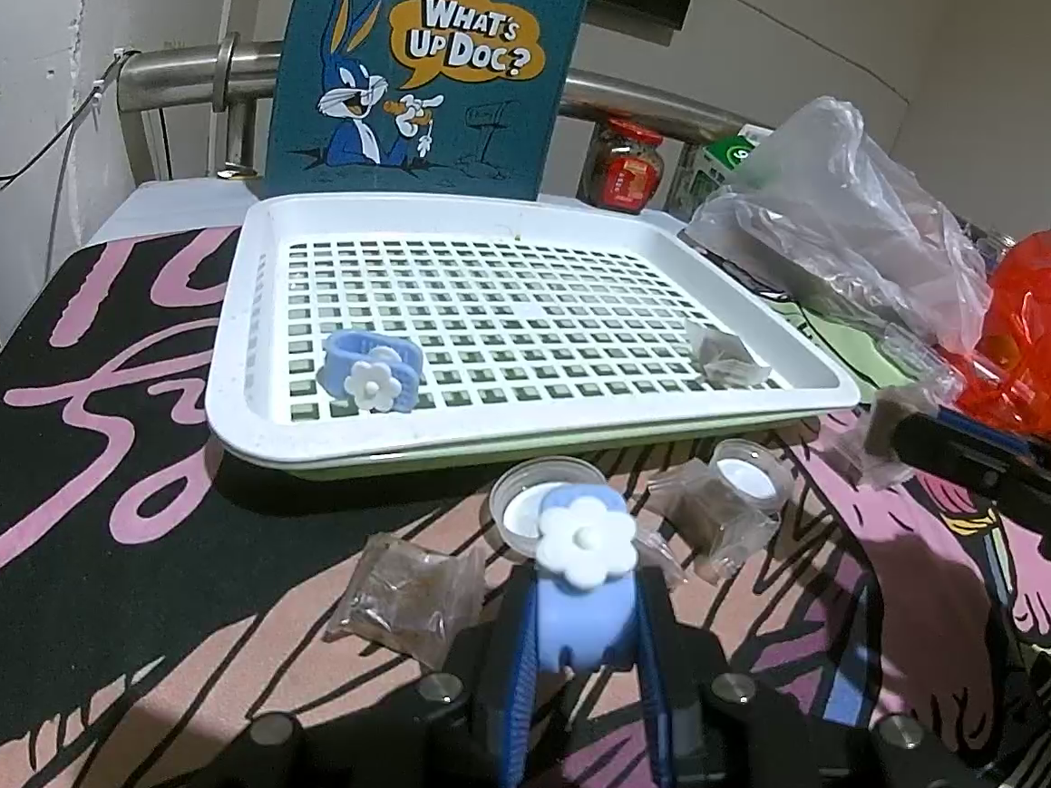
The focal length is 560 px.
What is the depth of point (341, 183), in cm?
41.5
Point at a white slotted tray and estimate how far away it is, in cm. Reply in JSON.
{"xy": [546, 316], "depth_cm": 30.8}
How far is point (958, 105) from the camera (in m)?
1.79
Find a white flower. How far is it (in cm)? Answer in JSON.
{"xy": [586, 542], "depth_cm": 11.2}
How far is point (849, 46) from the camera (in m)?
1.72
